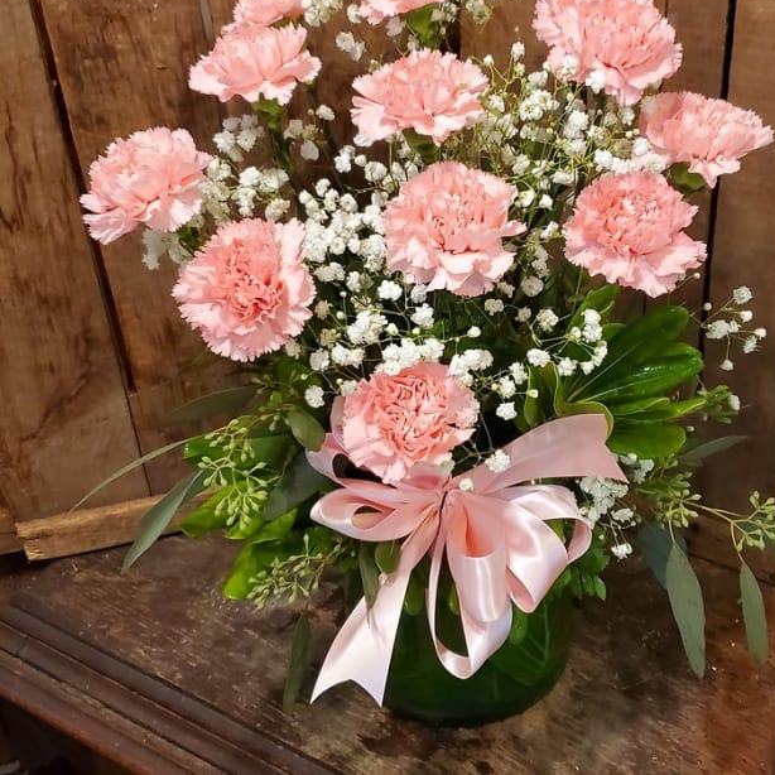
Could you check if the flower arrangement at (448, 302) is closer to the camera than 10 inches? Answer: no
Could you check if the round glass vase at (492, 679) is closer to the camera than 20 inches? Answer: no
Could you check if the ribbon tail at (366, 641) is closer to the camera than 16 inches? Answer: no
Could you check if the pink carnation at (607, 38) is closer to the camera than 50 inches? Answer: yes
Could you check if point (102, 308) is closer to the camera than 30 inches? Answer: no
